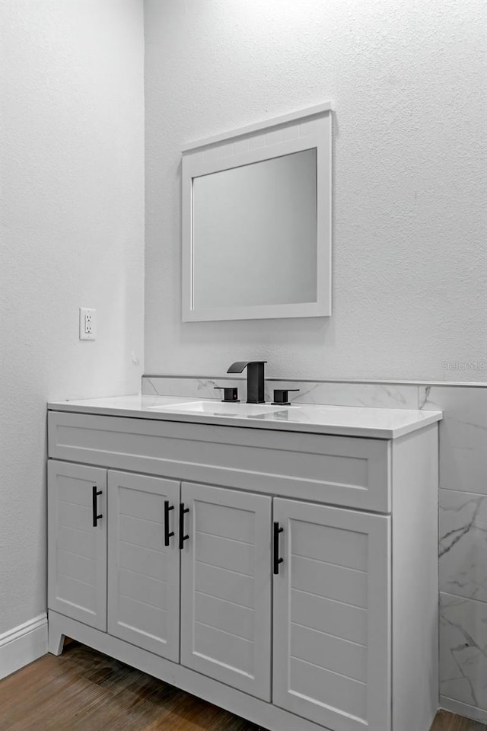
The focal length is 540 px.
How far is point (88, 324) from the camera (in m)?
1.98
